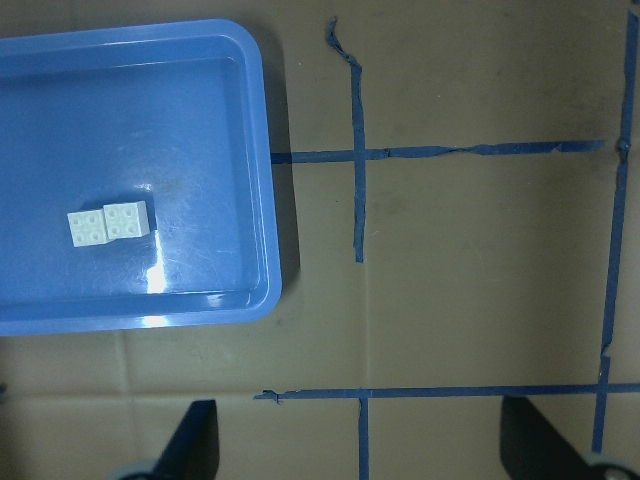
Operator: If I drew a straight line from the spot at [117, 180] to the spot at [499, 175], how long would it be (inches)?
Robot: 14.0 inches
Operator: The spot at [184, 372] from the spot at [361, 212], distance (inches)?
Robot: 9.6 inches
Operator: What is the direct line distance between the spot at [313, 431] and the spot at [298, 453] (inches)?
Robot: 1.2 inches
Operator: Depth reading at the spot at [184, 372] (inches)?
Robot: 18.8 inches
